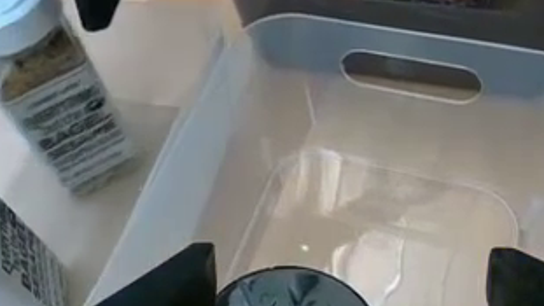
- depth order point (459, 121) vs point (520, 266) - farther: Point (459, 121)
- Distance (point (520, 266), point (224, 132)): 7.0 inches
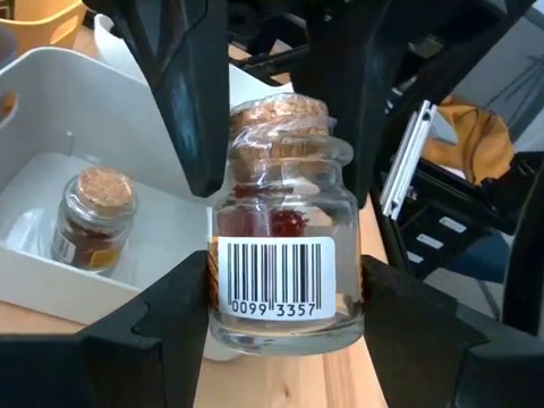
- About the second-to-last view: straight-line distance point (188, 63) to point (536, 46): 7.5 inches
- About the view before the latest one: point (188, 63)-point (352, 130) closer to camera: Point (352, 130)
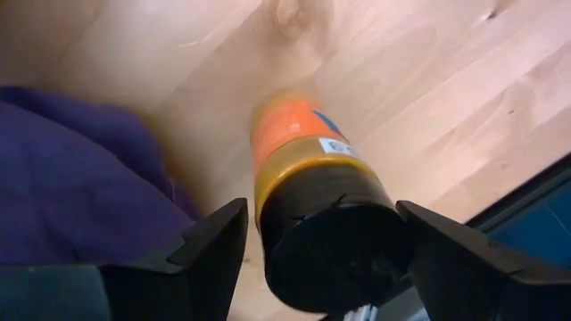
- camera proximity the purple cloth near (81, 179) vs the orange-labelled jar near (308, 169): The orange-labelled jar
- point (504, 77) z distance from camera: 7.3 inches
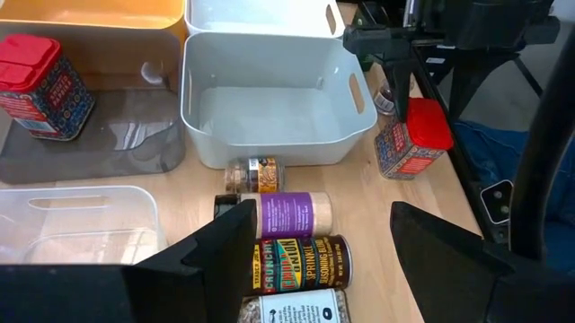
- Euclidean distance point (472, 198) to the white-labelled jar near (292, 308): 10.7 inches
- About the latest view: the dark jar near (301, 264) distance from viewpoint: 9.5 inches
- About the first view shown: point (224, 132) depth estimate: 10.1 inches
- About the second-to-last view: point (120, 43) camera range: 5.7 inches
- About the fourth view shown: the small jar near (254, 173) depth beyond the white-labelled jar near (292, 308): 2.3 inches
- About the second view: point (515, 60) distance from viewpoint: 51.3 inches
